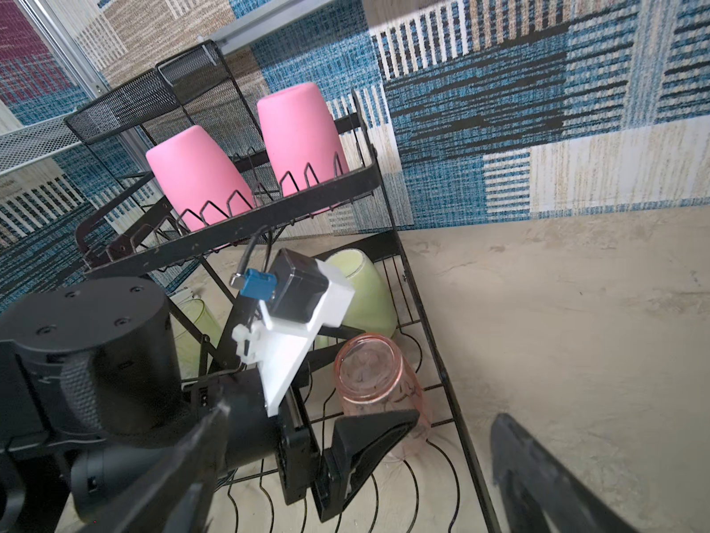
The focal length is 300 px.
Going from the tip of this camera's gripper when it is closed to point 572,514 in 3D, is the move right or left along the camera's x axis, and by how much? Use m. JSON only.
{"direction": "right", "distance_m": 0.043}

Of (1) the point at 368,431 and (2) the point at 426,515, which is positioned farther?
(2) the point at 426,515

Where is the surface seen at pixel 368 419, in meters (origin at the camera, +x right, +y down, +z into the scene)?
(0.010, 0.096, 0.203)

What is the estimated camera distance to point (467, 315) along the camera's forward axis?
406 mm

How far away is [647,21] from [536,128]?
0.477ft

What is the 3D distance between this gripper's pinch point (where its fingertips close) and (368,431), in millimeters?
112

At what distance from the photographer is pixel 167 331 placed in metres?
0.16

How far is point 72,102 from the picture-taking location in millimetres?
654

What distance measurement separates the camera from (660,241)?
15.24 inches

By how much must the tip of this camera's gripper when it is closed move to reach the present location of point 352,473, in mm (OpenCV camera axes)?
(-4, 75, 100)

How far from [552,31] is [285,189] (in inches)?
15.51

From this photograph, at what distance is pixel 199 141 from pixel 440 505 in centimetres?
38.1

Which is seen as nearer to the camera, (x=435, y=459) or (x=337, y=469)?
(x=337, y=469)

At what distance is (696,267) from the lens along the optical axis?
0.35m

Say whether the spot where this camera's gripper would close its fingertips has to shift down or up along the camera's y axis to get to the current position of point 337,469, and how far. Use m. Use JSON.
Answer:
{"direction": "down", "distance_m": 0.066}

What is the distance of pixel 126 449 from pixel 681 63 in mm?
641

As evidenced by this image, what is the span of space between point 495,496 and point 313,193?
277 millimetres

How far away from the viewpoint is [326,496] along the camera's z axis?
19.4 cm

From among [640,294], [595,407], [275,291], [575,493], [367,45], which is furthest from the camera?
[367,45]

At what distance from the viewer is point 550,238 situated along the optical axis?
455 mm

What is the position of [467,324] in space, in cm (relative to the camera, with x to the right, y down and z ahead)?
(14.9, 7.1, 39.5)

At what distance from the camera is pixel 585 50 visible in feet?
1.24

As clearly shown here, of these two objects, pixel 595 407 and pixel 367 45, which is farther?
pixel 367 45

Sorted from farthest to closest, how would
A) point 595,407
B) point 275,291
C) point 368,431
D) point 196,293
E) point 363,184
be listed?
point 196,293, point 595,407, point 363,184, point 368,431, point 275,291

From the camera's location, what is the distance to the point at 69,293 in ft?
0.53

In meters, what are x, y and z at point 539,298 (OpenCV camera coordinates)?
(0.241, 0.039, 0.387)

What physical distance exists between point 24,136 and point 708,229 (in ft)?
3.59
